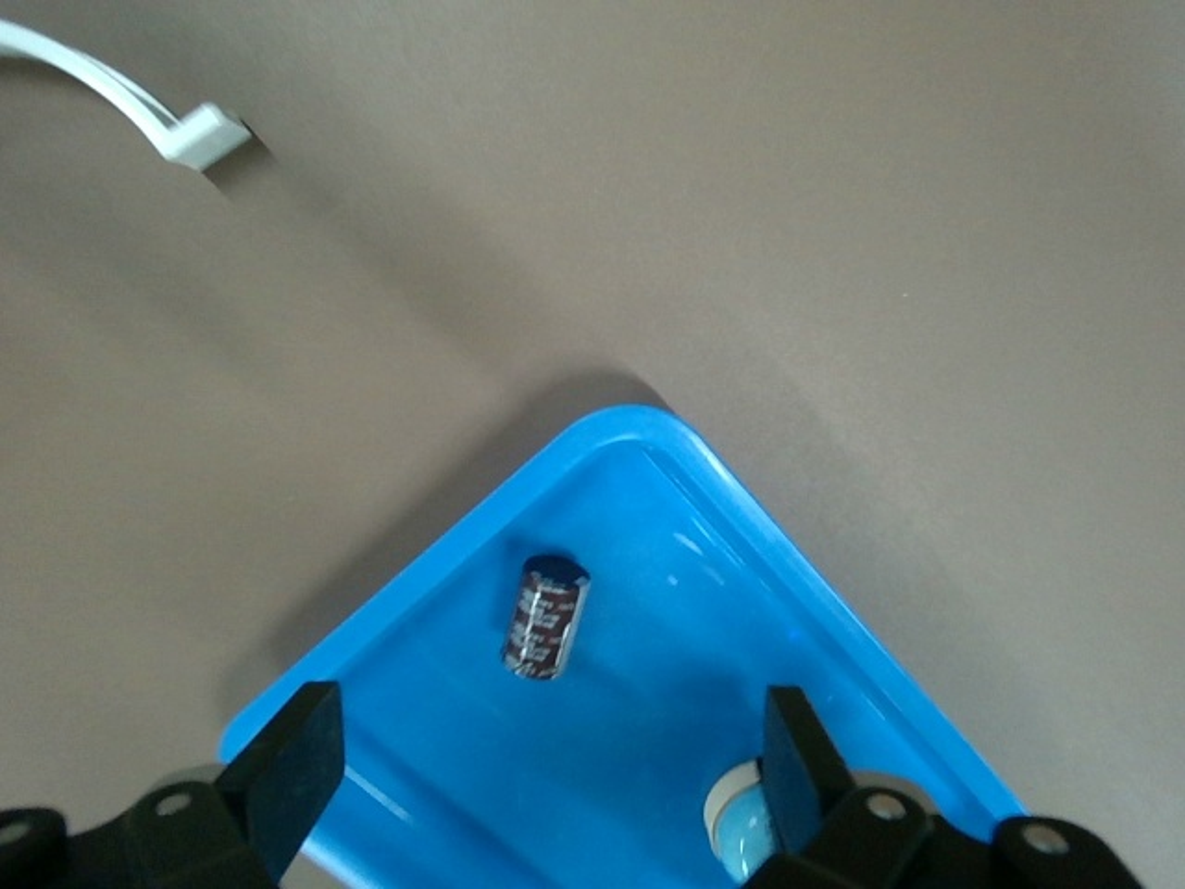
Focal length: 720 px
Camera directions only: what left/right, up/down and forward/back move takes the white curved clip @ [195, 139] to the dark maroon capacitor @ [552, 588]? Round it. Right: 12 cm, then down: 16 cm, then forward: 5 cm.
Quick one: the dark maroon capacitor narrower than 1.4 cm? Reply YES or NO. NO.
